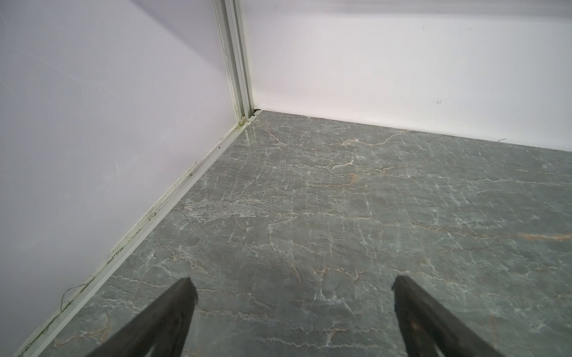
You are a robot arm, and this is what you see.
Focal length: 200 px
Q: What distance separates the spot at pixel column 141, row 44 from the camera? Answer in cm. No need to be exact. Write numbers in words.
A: Twenty-five centimetres
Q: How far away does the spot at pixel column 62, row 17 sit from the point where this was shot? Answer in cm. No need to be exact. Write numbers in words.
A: Eighteen centimetres
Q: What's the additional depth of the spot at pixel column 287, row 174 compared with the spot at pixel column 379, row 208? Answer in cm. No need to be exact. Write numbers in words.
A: Five centimetres
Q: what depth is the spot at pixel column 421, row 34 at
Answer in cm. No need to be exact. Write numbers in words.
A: Thirty-three centimetres
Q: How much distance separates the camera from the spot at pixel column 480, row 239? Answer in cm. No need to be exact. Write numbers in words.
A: Twenty-two centimetres
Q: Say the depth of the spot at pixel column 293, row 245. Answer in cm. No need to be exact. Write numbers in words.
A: Twenty-two centimetres
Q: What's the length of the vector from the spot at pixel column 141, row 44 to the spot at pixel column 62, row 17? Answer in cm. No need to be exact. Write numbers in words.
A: Seven centimetres
